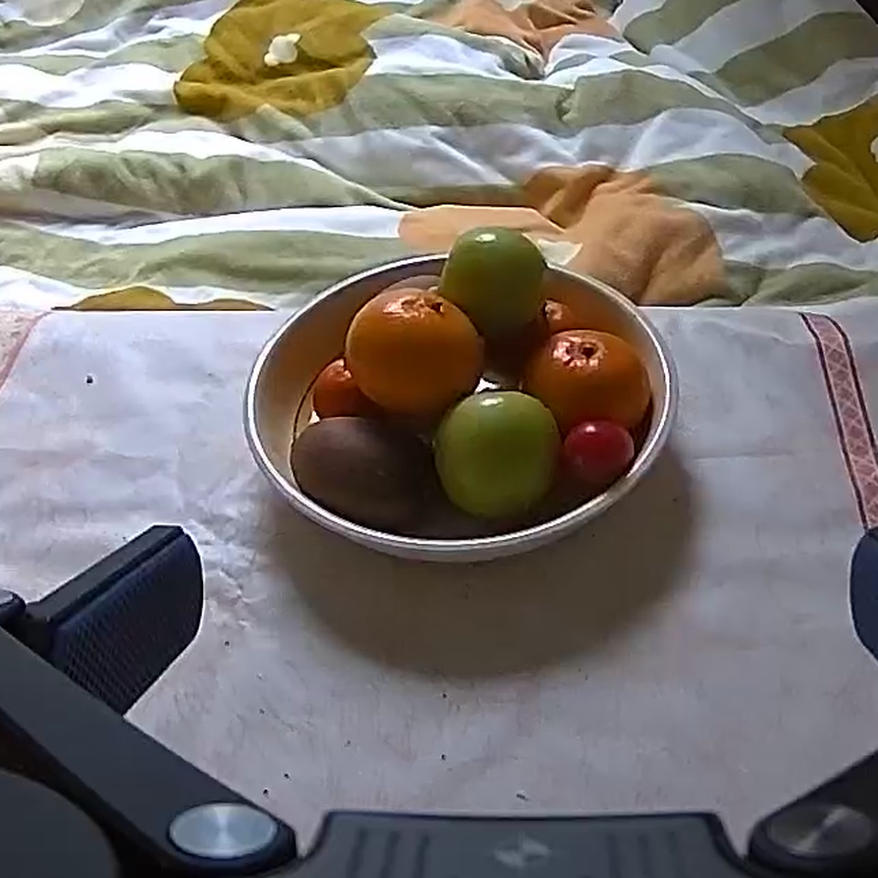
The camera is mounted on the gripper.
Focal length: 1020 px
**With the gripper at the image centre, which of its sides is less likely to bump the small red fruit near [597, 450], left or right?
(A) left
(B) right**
(A) left

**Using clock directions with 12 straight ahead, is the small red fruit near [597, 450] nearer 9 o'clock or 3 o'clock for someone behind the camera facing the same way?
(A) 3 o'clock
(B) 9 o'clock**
(A) 3 o'clock

